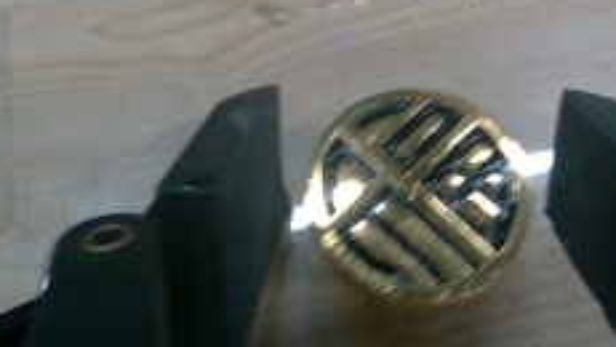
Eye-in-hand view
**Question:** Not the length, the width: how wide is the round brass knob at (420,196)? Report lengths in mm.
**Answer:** Around 31 millimetres across.

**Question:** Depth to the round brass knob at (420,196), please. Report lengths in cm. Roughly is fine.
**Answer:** 8 centimetres, roughly.

